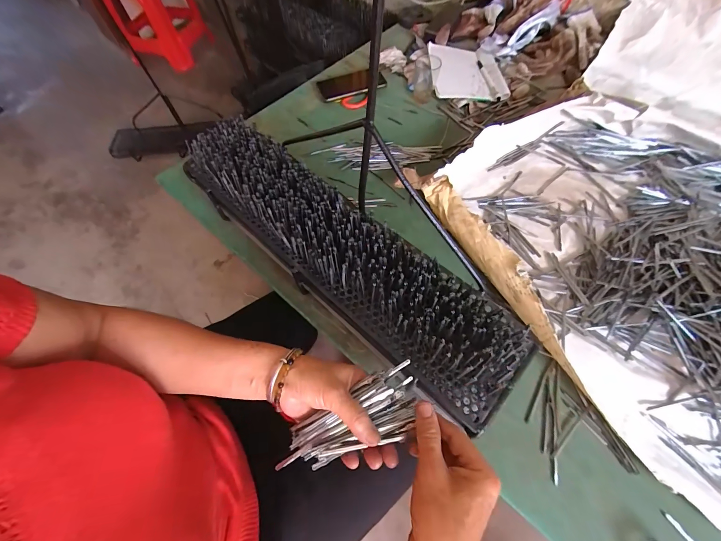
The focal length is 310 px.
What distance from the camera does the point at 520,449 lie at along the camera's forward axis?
0.402 m

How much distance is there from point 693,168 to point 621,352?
0.456 m

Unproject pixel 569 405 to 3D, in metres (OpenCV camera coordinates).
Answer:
(0.288, 0.186, 0.422)

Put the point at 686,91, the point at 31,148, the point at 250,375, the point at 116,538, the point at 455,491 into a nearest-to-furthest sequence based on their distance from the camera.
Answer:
the point at 116,538 → the point at 455,491 → the point at 250,375 → the point at 686,91 → the point at 31,148

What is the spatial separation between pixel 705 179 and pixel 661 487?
0.583 meters

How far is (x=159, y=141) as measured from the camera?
1543 mm

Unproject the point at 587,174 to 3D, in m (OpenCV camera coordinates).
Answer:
(0.464, -0.196, 0.625)

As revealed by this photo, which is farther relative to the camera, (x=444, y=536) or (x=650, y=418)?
(x=650, y=418)

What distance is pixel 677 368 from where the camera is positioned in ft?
1.435

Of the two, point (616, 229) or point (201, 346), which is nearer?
point (201, 346)

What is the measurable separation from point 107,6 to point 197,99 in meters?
1.012

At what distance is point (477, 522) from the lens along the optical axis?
0.232m

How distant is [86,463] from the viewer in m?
0.206

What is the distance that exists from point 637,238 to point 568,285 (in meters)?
0.164

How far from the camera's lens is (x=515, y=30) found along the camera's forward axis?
2.713 feet

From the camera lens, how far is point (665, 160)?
2.060 ft

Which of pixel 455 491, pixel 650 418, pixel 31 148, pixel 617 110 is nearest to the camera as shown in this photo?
pixel 455 491

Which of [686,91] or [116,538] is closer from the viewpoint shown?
[116,538]

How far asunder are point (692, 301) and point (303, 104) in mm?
812

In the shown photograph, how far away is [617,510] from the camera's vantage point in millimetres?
373

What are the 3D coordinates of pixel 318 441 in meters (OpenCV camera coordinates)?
(-0.040, 0.163, 0.294)

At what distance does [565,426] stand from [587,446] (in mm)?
32

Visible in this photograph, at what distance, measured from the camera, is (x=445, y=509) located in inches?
9.17
